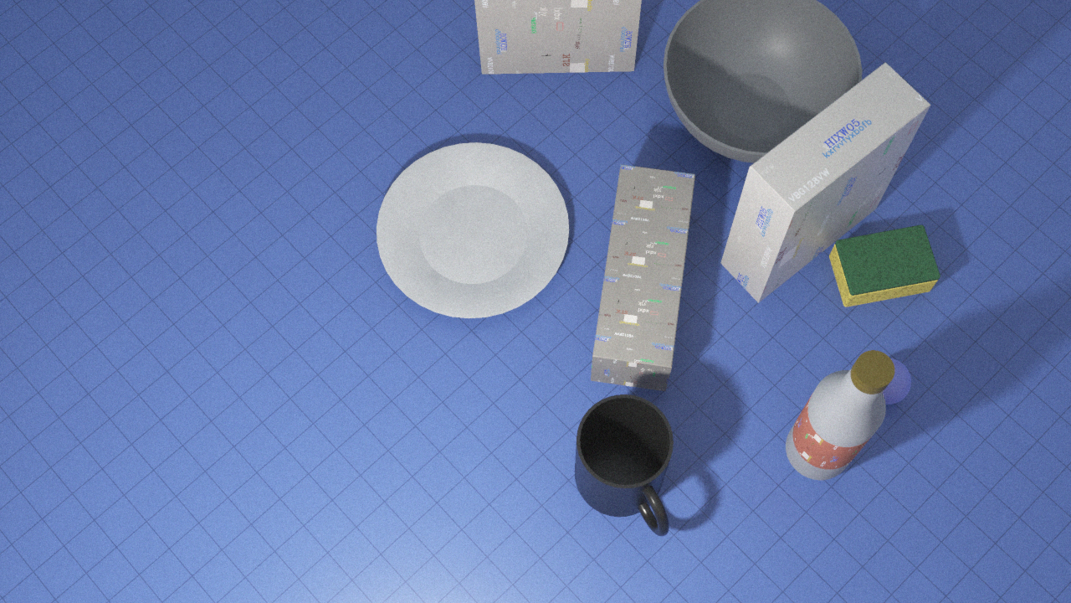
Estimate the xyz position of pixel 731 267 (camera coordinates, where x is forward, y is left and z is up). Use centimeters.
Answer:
(126.2, -18.9, 3.3)

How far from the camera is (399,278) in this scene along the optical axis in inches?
49.64

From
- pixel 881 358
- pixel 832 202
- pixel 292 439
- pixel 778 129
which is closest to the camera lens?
pixel 881 358

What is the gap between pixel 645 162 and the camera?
1.321 meters

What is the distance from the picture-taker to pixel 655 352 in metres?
1.172

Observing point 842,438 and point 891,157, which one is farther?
point 891,157

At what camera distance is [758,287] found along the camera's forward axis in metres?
1.238

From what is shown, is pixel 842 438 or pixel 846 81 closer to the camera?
pixel 842 438

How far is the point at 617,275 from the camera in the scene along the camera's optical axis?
3.933 feet

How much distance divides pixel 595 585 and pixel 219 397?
15.46 inches

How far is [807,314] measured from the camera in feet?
4.130

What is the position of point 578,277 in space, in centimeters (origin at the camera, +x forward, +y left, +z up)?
(127.6, -4.2, 2.3)

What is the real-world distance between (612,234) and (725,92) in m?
0.235

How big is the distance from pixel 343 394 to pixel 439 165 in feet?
0.816

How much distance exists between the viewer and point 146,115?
53.10 inches

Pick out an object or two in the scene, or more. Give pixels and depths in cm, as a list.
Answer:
- mug (624, 457): 120.6 cm
- bottle (840, 417): 105.5 cm

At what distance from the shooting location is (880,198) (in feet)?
4.181

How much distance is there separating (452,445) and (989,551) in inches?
19.43
